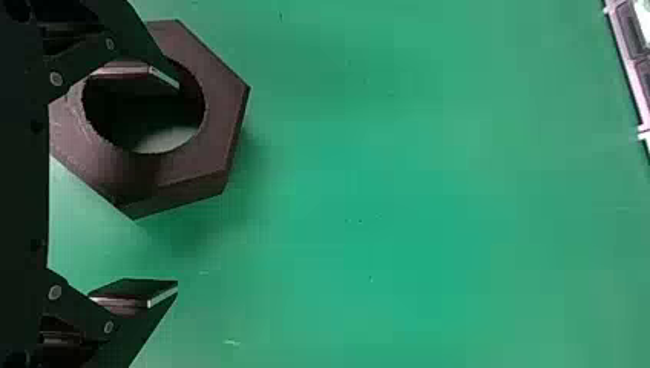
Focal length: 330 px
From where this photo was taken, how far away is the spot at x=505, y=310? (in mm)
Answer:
Somewhere near 261 mm.
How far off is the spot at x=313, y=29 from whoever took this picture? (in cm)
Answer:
I'd estimate 24.4 cm.
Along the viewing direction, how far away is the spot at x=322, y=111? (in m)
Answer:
It's 0.233 m away.
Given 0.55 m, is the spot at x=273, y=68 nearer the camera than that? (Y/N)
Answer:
Y
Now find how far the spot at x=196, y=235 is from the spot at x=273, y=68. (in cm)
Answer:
Estimated: 12.1 cm.
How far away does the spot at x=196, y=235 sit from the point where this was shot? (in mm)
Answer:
Estimated at 187 mm.
